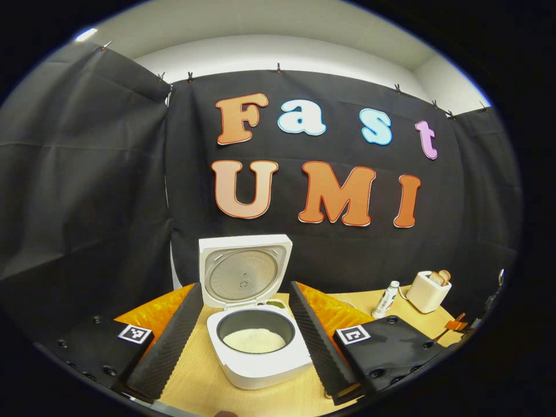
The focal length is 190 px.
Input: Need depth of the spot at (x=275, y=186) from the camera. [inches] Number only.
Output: 32.8
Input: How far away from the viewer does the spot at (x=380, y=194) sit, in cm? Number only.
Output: 80.5
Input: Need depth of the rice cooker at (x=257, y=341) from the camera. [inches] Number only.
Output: 15.7
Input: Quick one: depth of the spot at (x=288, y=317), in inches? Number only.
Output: 15.4
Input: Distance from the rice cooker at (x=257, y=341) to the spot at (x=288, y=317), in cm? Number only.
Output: 14.5
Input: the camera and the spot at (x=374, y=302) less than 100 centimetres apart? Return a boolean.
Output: true
